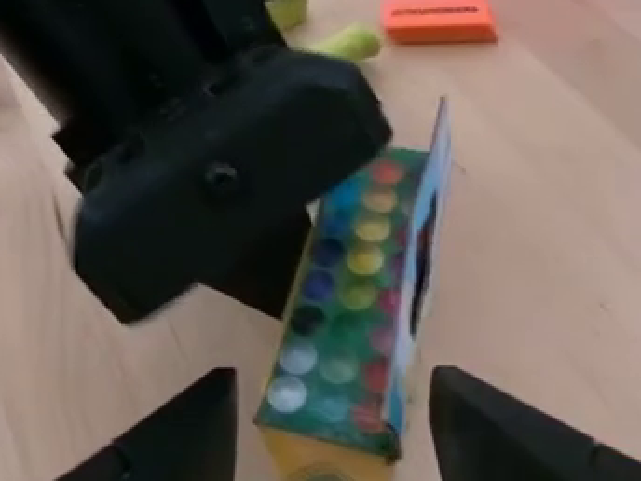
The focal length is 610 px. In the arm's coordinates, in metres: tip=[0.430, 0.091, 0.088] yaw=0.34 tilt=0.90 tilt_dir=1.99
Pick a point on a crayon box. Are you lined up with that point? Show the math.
Crayon box: pixel (356, 340)
Where the gripper would land, going straight down: (342, 403)
Offset right in the image ≈ 0.004 m
Offset up in the image ≈ 0.014 m
Image right, in the arm's axes = (cos(yaw), sin(yaw)) = (cos(0.34), sin(0.34)) = (0.943, 0.333)
Image up, in the arm's axes = (-sin(yaw), cos(yaw)) = (-0.333, 0.943)
Move = offset right × image right + offset up × image up = 0.004 × (0.943, 0.333) + 0.014 × (-0.333, 0.943) = (-0.001, 0.015) m
Goal = tip + move = (0.430, 0.091) + (-0.001, 0.015) = (0.429, 0.106) m
Length of the move = √((-0.001)² + 0.015²) = 0.015 m
Lined up (within 0.02 m)? 0.015 < 0.02, so yes
